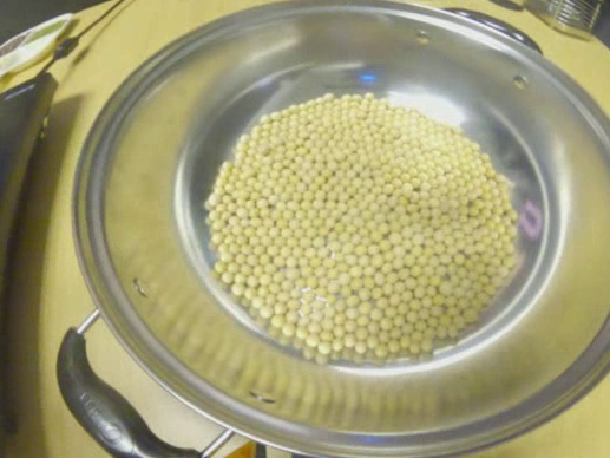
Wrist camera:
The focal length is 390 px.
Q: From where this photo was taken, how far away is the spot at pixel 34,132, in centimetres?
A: Depth: 23.8 centimetres.
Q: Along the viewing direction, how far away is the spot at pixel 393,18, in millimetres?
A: Estimated at 214 millimetres.
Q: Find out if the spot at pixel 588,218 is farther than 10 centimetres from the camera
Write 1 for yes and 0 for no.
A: 1
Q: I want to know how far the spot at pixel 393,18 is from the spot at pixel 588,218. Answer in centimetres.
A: About 18.5 centimetres, straight-line.
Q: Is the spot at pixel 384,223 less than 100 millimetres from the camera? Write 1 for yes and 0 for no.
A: 0
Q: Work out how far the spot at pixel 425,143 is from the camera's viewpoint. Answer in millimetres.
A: 227 millimetres from the camera.
